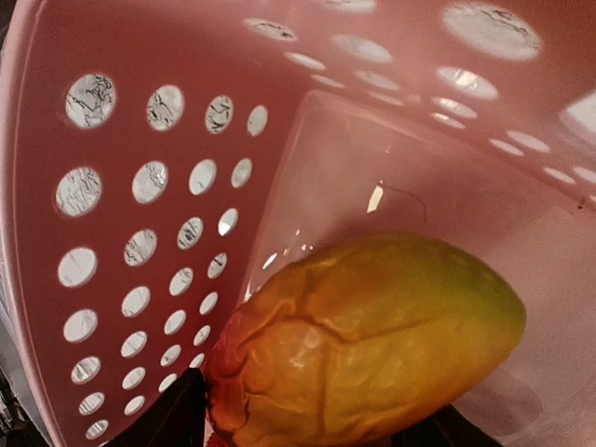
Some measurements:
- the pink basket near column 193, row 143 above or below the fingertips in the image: above
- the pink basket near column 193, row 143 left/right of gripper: left
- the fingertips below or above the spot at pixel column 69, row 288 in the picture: below
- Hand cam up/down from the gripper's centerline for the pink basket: up
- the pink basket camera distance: 6.4 centimeters
